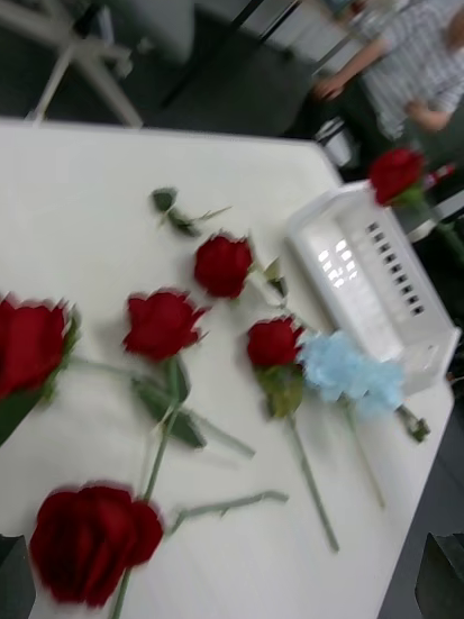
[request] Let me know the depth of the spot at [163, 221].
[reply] 0.574 m.
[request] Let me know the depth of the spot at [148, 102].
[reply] 1.983 m.
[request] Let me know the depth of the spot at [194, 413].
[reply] 0.478 m.
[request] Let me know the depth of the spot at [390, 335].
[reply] 0.932 m.
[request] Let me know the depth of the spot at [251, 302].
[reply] 0.637 m.
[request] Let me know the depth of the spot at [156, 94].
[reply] 2.055 m.
